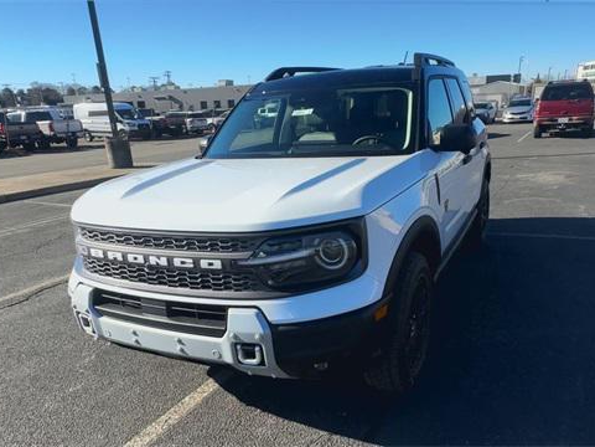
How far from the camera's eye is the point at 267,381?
3.17m

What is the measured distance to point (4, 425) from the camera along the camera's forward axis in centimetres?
279

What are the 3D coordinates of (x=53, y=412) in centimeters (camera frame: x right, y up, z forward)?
(-145, -112, 289)

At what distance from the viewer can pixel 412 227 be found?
110 inches

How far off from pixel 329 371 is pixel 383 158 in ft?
4.72

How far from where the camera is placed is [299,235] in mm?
2251

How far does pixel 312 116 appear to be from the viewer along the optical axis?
12.3 feet

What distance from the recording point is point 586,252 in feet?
18.1

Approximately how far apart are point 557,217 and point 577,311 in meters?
3.58

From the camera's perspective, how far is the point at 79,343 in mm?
3753

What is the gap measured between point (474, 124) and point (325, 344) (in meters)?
4.00

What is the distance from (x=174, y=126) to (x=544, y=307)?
3510 cm

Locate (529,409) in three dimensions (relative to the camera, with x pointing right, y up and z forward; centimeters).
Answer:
(129, -103, 278)

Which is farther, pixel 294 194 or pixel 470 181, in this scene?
pixel 470 181

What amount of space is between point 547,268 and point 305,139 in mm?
2990

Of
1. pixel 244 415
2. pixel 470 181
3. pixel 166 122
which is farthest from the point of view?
pixel 166 122

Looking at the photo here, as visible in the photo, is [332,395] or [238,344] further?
[332,395]

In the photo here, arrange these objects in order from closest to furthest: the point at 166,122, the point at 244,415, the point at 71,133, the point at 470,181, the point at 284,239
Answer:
the point at 284,239 → the point at 244,415 → the point at 470,181 → the point at 71,133 → the point at 166,122

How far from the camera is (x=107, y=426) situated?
9.00 ft

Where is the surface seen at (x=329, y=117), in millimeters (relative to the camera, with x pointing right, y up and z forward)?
(234, 790, 3687)

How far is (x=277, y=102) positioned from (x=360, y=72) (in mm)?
704

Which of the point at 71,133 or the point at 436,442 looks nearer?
the point at 436,442

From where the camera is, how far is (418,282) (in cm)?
281
